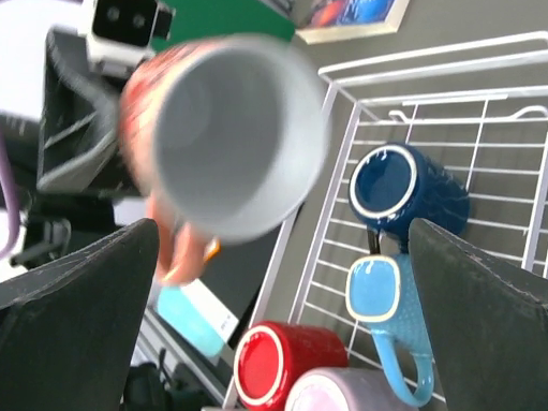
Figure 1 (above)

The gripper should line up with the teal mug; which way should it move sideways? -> right
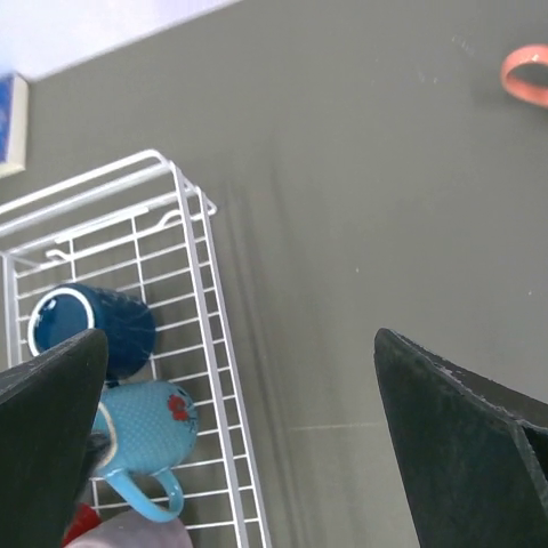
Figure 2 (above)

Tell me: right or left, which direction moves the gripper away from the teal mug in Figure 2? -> right
